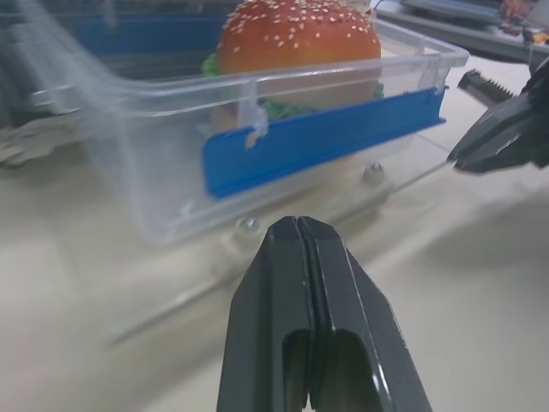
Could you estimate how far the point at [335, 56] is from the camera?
roughly 0.171 m

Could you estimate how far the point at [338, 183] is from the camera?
roughly 0.235 m

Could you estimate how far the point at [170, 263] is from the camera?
roughly 0.164 m

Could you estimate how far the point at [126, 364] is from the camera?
roughly 0.129 m

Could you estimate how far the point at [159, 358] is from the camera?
roughly 0.132 m

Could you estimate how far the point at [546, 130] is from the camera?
roughly 0.165 m

